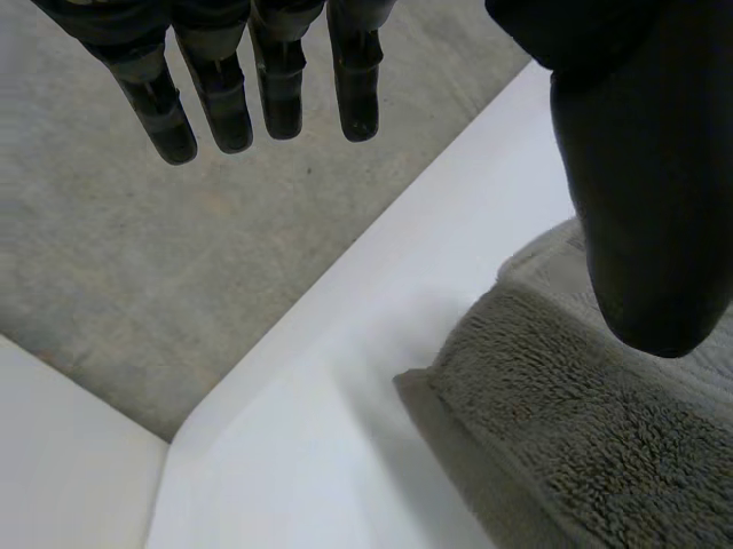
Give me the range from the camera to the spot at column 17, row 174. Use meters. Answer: Around 0.456 m.
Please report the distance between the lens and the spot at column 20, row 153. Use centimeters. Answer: The depth is 45.2 cm.
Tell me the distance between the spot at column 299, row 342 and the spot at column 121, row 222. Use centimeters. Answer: roughly 24.3 cm
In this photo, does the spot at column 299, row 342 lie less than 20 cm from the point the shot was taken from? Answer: no
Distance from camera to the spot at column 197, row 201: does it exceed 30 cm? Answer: yes
